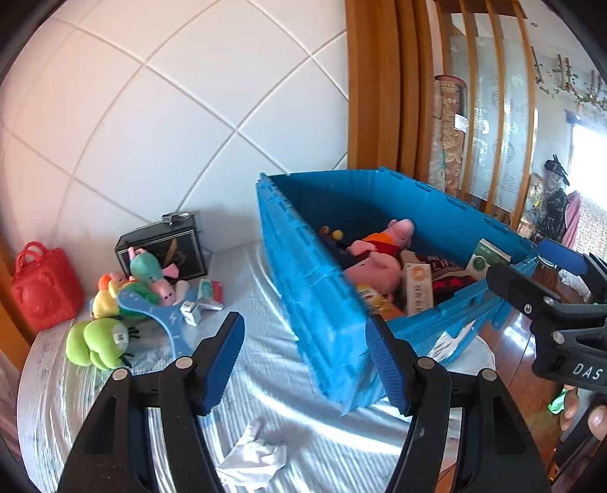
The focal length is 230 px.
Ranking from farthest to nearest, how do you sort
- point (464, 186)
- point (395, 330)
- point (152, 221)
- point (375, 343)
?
1. point (464, 186)
2. point (152, 221)
3. point (395, 330)
4. point (375, 343)

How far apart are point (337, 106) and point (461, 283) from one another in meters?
0.80

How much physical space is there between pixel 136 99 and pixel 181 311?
0.65 metres

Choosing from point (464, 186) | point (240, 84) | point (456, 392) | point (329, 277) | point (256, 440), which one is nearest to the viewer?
point (456, 392)

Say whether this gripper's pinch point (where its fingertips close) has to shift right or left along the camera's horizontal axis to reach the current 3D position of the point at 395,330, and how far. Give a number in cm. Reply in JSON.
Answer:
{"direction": "right", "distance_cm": 7.3}

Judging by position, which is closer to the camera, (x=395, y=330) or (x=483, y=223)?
(x=395, y=330)

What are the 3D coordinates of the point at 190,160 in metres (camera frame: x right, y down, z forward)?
(-0.360, -0.310, 0.644)

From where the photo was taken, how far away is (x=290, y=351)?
1.571 feet

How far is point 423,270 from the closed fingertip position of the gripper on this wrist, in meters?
0.30

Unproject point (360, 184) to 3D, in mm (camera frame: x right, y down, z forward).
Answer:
(185, -230, 700)

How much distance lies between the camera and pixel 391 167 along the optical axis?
2.875 feet

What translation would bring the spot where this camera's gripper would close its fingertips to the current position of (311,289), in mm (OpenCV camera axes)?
(9, -2, 102)

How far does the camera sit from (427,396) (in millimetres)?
58

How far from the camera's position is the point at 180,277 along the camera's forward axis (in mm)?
668

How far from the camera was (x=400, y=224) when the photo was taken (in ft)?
1.80

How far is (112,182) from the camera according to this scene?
20.92 inches

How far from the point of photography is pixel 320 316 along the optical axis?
8.56 inches

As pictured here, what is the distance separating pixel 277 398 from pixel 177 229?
0.52 m

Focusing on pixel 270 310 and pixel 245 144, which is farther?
pixel 245 144

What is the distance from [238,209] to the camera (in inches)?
31.86

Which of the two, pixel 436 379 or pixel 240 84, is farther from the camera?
pixel 240 84

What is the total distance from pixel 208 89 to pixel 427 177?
1.06m

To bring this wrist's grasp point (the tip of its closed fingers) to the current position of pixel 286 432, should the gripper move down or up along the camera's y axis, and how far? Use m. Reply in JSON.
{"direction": "down", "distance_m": 0.272}

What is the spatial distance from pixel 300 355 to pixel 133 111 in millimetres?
828

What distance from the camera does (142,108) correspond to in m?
0.48

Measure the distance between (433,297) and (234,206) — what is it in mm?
693

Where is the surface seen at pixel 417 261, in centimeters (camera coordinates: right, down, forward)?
(20.8, 0.9, 38.5)
